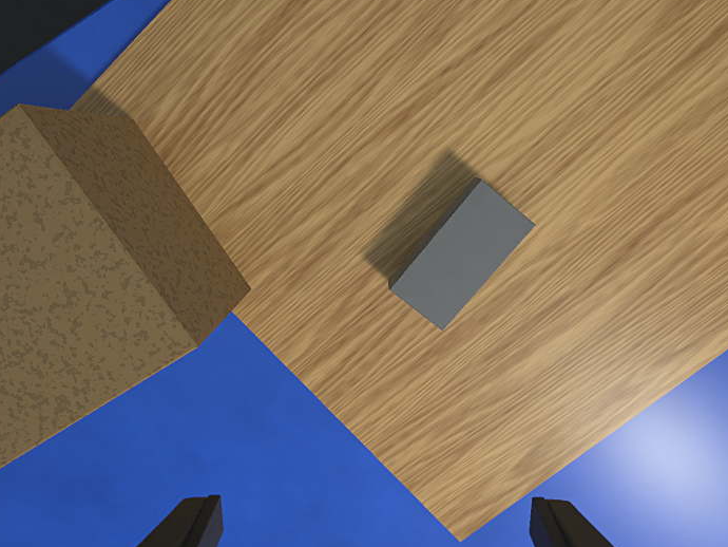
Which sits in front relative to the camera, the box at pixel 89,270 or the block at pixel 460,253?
the box

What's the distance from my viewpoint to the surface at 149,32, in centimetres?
23.5 cm

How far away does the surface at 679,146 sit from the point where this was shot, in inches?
9.5 in

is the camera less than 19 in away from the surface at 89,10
no

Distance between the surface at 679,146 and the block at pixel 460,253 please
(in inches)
4.7 in

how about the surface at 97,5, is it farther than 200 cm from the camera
no

